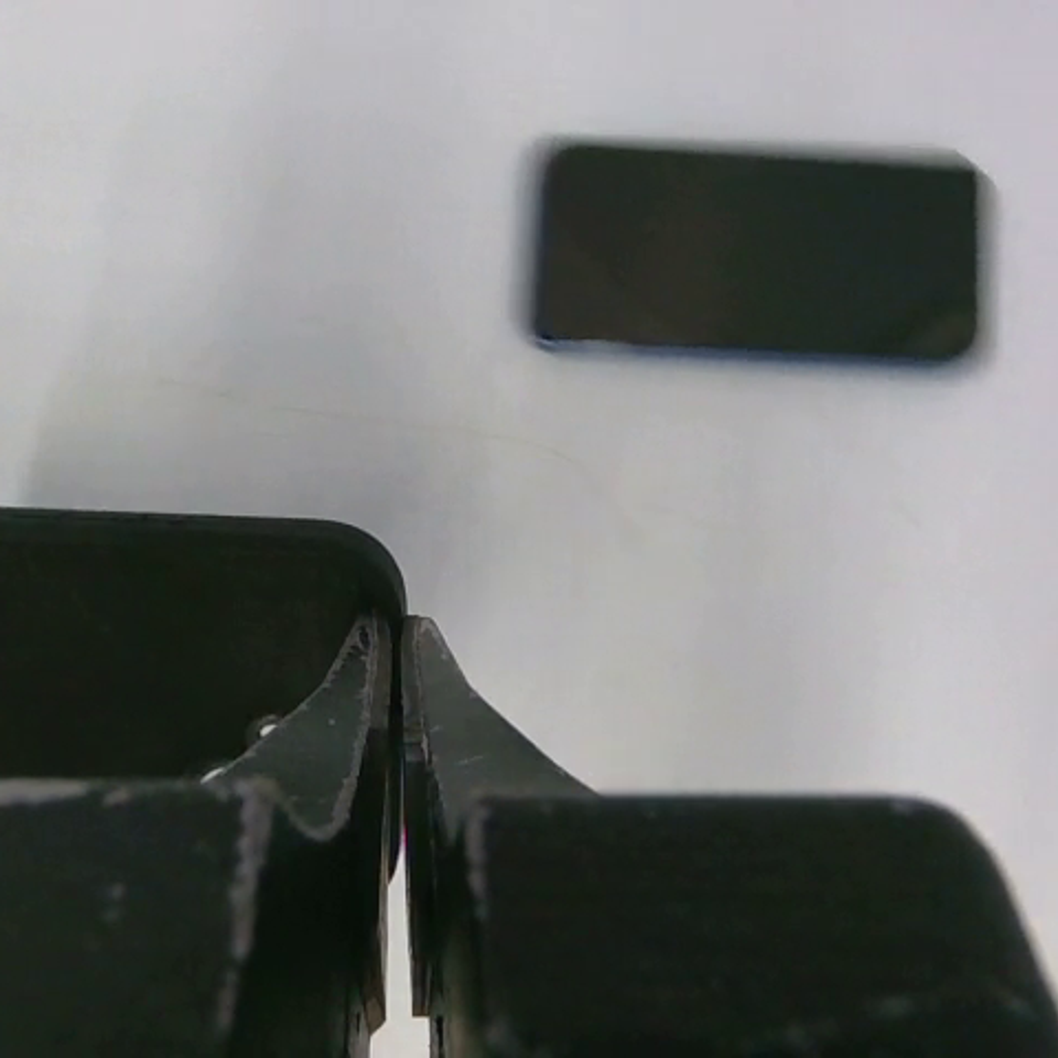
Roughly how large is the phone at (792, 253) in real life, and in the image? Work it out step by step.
Actual span ≈ 14.2 cm
Opposite edges: (536, 244), (977, 261)
Apparent span = √((977 - 536)² + (261 - 244)²) = 441 px
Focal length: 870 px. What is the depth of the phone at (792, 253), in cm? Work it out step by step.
Depth = focal length × actual span / apparent span = 870 × 14.2 / 441 = 28.0 cm
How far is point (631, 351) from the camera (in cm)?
28.1
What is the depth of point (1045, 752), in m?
0.270
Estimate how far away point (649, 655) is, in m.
0.276
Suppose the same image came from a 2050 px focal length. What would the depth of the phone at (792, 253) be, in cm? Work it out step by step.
Depth = focal length × actual span / apparent span = 2050 × 14.2 / 441 = 66.0 cm
